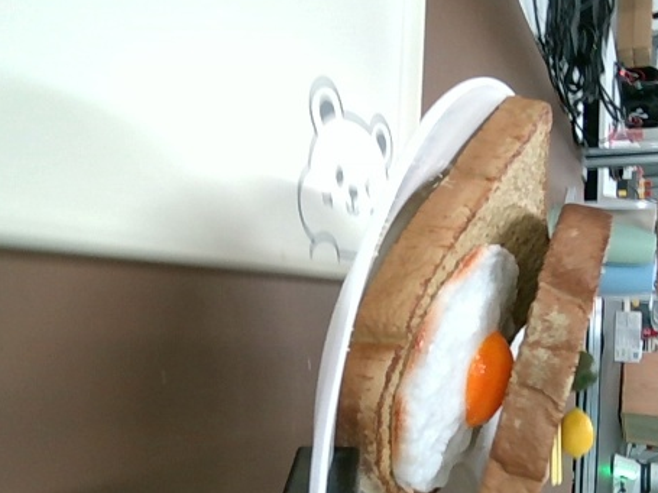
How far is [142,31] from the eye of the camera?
0.213 m

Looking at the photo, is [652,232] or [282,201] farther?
[652,232]

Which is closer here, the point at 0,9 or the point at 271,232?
the point at 0,9

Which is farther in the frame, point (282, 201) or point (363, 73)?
point (363, 73)

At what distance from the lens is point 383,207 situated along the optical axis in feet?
0.488

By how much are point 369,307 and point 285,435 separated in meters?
0.152

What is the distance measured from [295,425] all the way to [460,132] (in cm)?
18.3

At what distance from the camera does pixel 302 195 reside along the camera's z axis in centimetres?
29.9

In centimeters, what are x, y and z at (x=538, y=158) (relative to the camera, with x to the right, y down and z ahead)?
(7.7, -3.2, 20.3)

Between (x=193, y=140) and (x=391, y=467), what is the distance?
0.487ft

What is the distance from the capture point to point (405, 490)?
178 mm

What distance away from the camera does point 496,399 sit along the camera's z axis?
0.190 metres

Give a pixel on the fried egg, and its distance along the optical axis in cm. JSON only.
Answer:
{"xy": [462, 379], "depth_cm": 18.1}

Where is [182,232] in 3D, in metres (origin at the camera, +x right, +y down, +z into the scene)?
(-0.058, -0.006, 0.228)

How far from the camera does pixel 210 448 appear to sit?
0.241 meters

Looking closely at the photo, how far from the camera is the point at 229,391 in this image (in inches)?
9.90

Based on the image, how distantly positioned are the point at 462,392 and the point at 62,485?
0.440 ft

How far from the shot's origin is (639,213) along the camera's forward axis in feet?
3.262
